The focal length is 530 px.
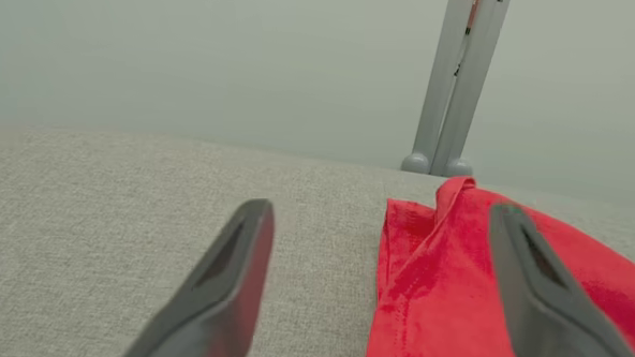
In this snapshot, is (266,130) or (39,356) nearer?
(39,356)

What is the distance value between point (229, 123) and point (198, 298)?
2.214 ft

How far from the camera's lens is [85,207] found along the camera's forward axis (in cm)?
32.1

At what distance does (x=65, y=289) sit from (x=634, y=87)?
2.395 feet

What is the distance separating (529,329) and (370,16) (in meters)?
0.626

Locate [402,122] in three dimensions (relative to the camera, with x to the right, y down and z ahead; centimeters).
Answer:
(12.1, -7.8, 73.1)

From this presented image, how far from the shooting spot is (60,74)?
712mm

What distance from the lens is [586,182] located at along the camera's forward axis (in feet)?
2.519

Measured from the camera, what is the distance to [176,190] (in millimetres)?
349

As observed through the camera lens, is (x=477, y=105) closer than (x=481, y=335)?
No

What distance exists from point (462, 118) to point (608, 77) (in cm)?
20.5

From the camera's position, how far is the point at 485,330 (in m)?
0.232

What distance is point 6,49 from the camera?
0.698 meters

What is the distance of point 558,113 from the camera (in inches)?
28.14

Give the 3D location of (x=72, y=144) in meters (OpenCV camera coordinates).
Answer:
(-0.178, -0.025, 0.397)

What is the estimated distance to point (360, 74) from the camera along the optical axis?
2.290 ft

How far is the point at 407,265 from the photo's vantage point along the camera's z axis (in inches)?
9.46

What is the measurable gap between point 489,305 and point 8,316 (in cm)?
22.2

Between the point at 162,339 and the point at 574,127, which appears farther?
the point at 574,127

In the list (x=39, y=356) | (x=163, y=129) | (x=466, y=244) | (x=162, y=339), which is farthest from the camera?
(x=163, y=129)

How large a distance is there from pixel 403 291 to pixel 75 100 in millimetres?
629

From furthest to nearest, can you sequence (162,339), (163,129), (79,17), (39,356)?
1. (163,129)
2. (79,17)
3. (39,356)
4. (162,339)

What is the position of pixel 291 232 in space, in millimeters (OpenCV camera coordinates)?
(-15, 33, 318)
